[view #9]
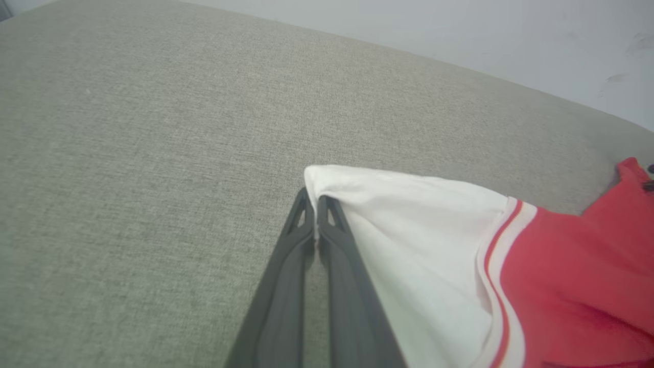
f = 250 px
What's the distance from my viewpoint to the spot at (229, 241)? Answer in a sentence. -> Along the camera's viewing axis, the spot at (229, 241) is 14 centimetres out.
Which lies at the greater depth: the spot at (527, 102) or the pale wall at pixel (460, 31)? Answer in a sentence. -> Of the spot at (527, 102) and the pale wall at pixel (460, 31), the more remote from the camera is the pale wall at pixel (460, 31).
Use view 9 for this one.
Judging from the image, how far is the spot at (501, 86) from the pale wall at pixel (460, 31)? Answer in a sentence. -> The distance from the spot at (501, 86) to the pale wall at pixel (460, 31) is 25 centimetres.
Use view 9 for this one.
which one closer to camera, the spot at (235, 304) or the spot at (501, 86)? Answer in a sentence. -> Depth-wise, of the spot at (235, 304) and the spot at (501, 86), the nearer is the spot at (235, 304).
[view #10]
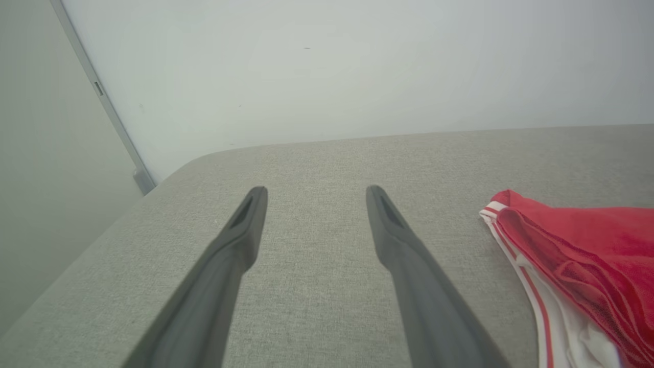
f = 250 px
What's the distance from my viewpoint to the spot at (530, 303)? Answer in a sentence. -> The camera is separated from the spot at (530, 303) by 19 centimetres.
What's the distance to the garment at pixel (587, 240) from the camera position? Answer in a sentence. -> As far as I can tell, the garment at pixel (587, 240) is 19 centimetres from the camera.
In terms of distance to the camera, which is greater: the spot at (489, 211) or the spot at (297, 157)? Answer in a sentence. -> Of the spot at (489, 211) and the spot at (297, 157), the one sitting further away is the spot at (297, 157).
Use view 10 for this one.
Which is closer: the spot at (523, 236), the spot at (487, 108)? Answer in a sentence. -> Out of the spot at (523, 236) and the spot at (487, 108), closest to the camera is the spot at (523, 236).
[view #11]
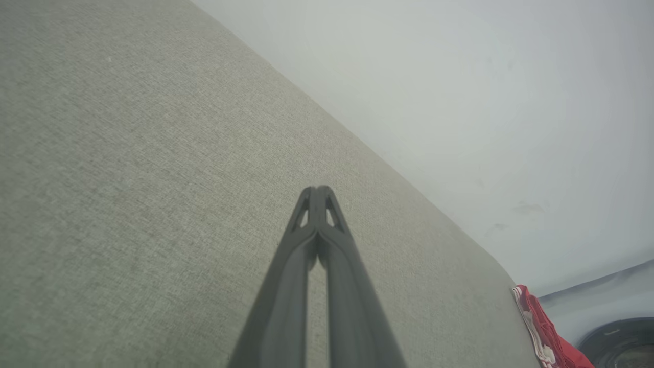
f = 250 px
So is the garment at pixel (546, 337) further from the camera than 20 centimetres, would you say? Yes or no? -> Yes.
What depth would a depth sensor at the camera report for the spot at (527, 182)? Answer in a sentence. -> Looking through the camera, the spot at (527, 182) is about 71 centimetres away.
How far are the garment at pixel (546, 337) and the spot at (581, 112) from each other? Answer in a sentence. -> Taking depth into account, the garment at pixel (546, 337) and the spot at (581, 112) are 52 centimetres apart.
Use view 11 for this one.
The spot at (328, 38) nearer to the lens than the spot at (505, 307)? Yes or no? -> No.
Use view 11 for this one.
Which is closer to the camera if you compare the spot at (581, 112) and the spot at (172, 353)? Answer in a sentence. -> Of the spot at (581, 112) and the spot at (172, 353), nearest the camera position is the spot at (172, 353).
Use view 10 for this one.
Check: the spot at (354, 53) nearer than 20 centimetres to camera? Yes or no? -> No.
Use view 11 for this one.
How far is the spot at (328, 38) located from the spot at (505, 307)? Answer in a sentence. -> The straight-line distance between the spot at (328, 38) and the spot at (505, 307) is 66 centimetres.
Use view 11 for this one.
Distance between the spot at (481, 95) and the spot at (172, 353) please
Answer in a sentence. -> A string stretched from the spot at (481, 95) to the spot at (172, 353) would measure 71 centimetres.
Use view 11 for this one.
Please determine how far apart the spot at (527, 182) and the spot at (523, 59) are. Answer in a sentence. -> A string stretched from the spot at (527, 182) to the spot at (523, 59) would measure 36 centimetres.
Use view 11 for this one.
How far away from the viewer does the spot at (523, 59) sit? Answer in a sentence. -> Along the camera's viewing axis, the spot at (523, 59) is 53 centimetres out.
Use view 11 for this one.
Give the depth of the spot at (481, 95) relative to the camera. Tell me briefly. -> The spot at (481, 95) is at a depth of 59 centimetres.
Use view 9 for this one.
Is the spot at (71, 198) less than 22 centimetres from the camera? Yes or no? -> Yes.
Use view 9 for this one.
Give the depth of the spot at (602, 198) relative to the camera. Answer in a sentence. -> The spot at (602, 198) lies at roughly 23 centimetres from the camera.
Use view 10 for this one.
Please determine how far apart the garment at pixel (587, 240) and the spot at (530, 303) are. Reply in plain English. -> Straight-line distance, the garment at pixel (587, 240) to the spot at (530, 303): 7 centimetres.
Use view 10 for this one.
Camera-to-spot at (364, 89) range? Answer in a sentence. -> The spot at (364, 89) lies at roughly 63 centimetres from the camera.
